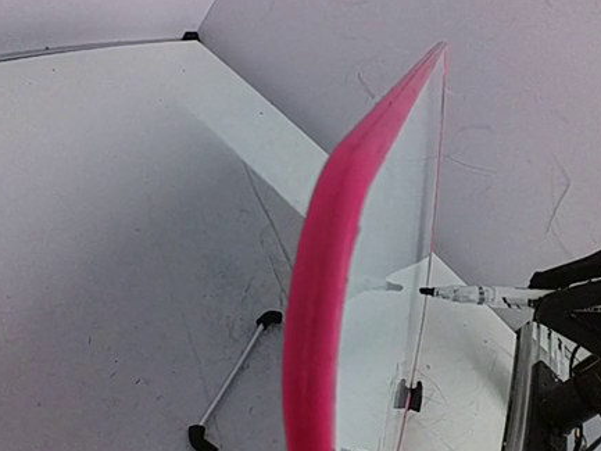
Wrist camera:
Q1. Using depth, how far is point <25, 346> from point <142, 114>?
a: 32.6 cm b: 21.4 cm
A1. a

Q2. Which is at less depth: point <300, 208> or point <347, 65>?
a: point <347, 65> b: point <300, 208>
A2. b

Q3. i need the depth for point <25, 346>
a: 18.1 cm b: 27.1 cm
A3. b

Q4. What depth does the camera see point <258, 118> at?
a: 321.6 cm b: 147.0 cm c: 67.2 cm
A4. c

